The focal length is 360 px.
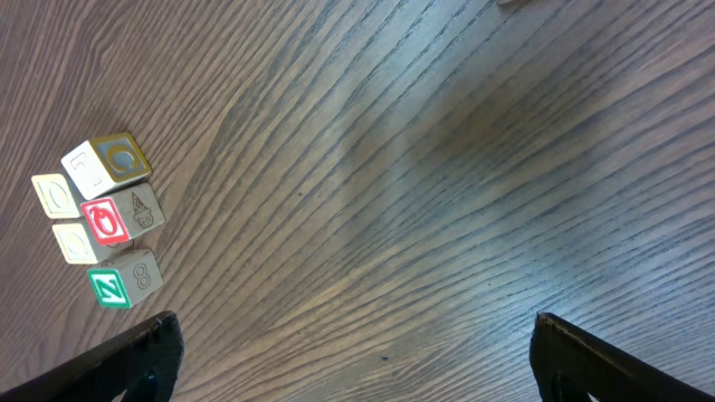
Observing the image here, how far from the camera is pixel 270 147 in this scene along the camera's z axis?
0.209m

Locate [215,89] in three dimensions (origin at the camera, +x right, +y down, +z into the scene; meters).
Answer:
(-0.080, -0.063, 0.206)

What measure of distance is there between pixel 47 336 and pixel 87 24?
1.003 ft

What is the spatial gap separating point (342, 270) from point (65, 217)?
0.185 m

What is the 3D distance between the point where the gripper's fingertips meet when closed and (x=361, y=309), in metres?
0.139

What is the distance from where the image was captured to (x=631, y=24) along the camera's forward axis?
0.143 metres

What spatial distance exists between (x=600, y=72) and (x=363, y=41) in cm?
10.4

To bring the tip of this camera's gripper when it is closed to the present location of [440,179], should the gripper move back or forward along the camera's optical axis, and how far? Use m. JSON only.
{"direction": "forward", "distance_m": 0.092}

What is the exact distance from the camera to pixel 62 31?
0.733ft

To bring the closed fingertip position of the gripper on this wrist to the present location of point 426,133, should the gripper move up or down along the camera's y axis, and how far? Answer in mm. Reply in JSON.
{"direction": "up", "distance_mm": 68}

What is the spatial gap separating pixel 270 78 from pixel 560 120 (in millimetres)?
144

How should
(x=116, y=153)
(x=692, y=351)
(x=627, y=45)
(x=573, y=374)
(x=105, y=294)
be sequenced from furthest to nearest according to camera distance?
(x=105, y=294) → (x=116, y=153) → (x=692, y=351) → (x=627, y=45) → (x=573, y=374)

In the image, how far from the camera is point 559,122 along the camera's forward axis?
0.162m

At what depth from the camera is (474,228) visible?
0.624 ft

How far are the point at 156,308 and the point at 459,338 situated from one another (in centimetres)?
23.2

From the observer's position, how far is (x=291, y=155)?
207 mm

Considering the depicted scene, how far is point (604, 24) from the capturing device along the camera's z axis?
0.145m

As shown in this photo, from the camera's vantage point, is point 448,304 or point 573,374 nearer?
point 573,374

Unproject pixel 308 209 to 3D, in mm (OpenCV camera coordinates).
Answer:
(-27, 6, 215)

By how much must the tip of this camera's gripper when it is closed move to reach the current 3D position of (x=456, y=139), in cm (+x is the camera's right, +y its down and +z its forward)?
(5.0, -6.5, 8.3)

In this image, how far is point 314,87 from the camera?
0.189 meters

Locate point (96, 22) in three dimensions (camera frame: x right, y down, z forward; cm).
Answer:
(-15.4, -10.6, 21.4)

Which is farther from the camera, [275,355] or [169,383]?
[275,355]

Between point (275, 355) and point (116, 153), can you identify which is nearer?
point (116, 153)

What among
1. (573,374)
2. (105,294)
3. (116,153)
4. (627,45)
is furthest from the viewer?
(105,294)

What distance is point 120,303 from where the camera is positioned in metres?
0.252
